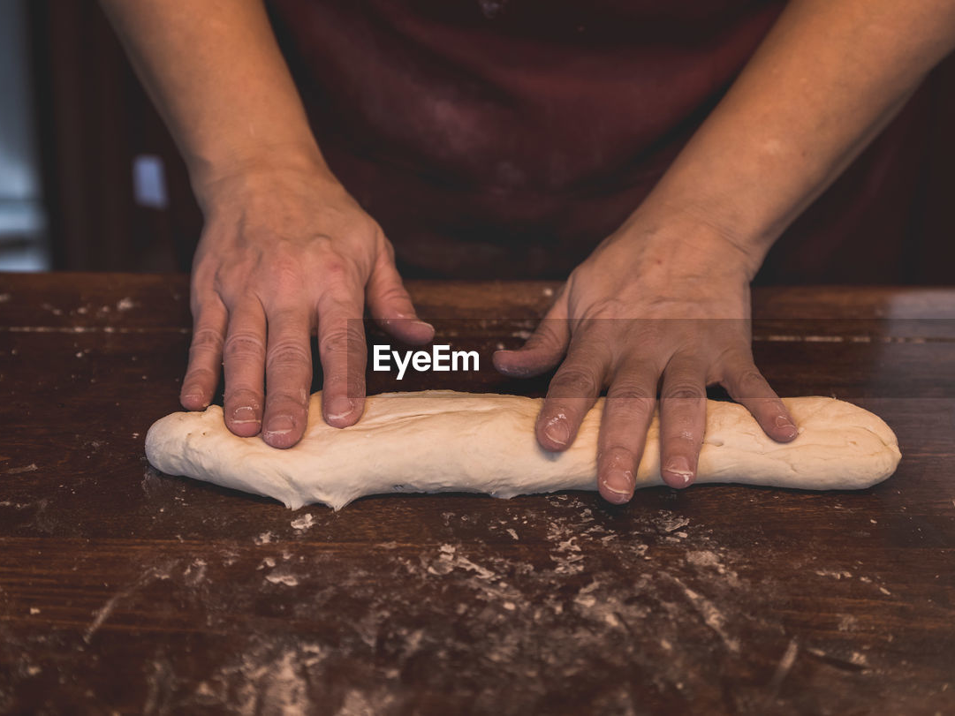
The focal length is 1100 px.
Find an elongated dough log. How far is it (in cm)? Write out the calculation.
Pixel: (508, 448)
Edge pixels: (146, 448), (892, 448)
Apparent size = 892 - 146 = 746 px
True size ~ 45.0 cm
Distance from the camera = focal length * true size / apparent size = 1100 * 45.0 / 746 = 66.4 cm
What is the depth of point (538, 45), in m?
0.916
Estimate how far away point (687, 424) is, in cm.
67.1
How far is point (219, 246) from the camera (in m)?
0.792
